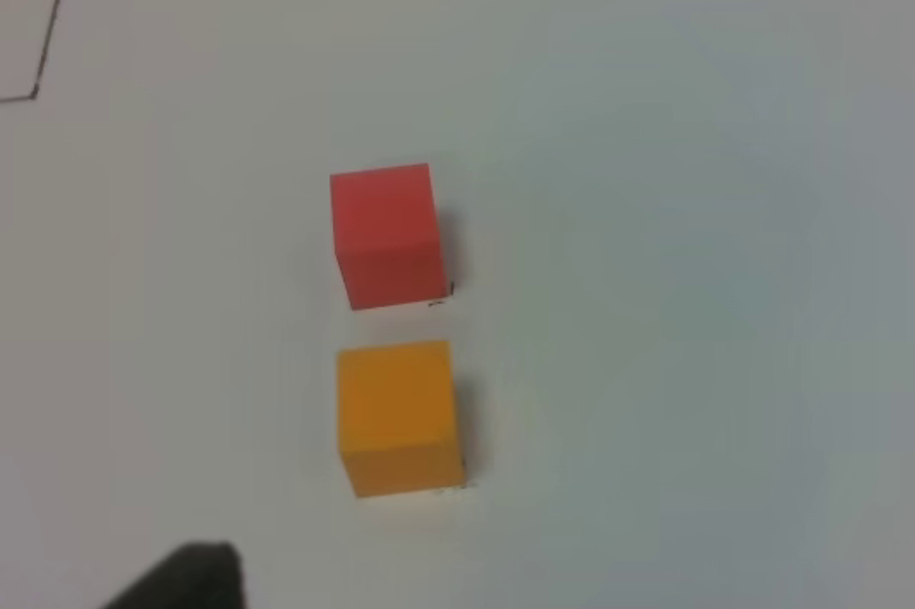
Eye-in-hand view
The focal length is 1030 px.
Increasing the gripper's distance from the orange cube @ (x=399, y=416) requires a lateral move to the right.
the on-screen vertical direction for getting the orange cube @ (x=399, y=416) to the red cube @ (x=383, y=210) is up
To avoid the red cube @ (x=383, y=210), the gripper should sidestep right.
